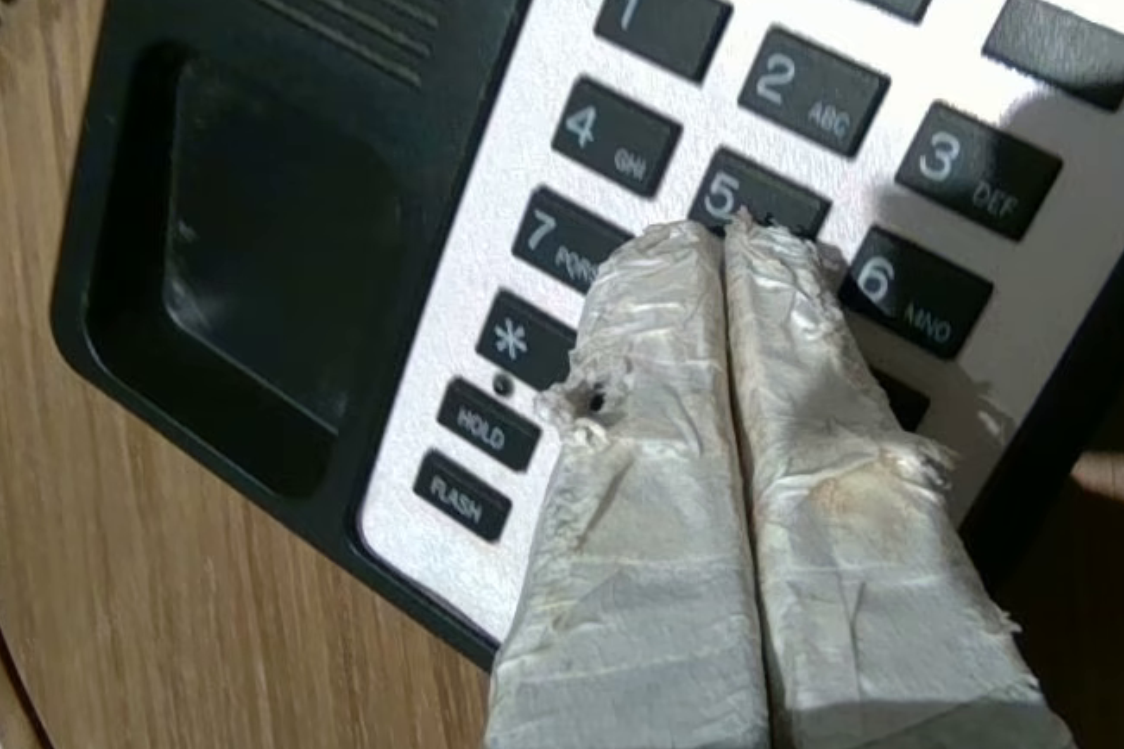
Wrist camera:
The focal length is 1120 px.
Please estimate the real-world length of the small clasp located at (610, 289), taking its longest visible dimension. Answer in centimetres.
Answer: small clasp not found
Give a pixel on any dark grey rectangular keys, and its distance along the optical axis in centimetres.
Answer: (815, 87), 11.9 cm
